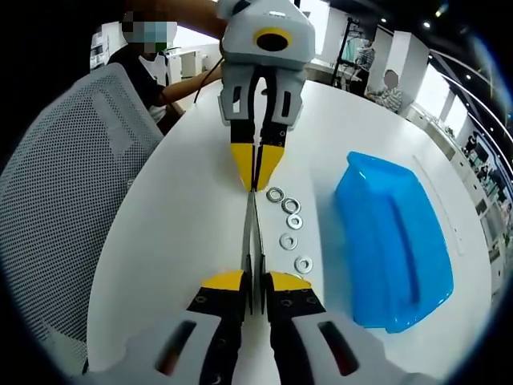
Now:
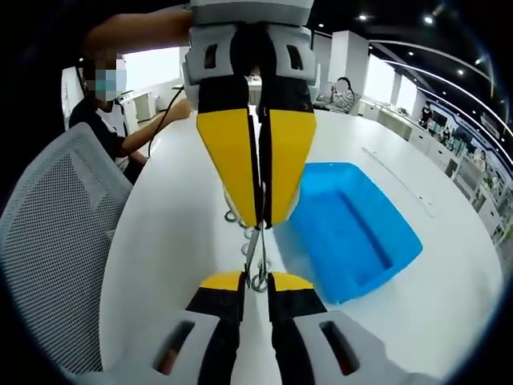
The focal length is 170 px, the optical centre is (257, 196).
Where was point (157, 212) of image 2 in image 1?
[183, 171]
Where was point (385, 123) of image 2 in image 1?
[432, 137]
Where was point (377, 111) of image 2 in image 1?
[426, 123]
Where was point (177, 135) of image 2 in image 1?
hidden
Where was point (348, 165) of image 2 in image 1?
[406, 170]
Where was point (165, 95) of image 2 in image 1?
[213, 55]
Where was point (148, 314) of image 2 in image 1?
[146, 292]
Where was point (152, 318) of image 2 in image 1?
[150, 298]
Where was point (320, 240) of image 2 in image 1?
[371, 253]
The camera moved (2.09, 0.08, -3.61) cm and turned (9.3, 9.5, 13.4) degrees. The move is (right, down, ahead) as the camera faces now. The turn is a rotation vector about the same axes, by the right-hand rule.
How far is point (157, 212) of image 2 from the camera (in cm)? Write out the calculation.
Match in image 1: (183, 171)
Lens distortion: too large to triangulate
Estimated depth ≈ 20.4 cm
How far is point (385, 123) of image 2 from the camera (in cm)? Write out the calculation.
Match in image 1: (432, 137)
Lens distortion: too large to triangulate
Estimated depth ≈ 214.5 cm
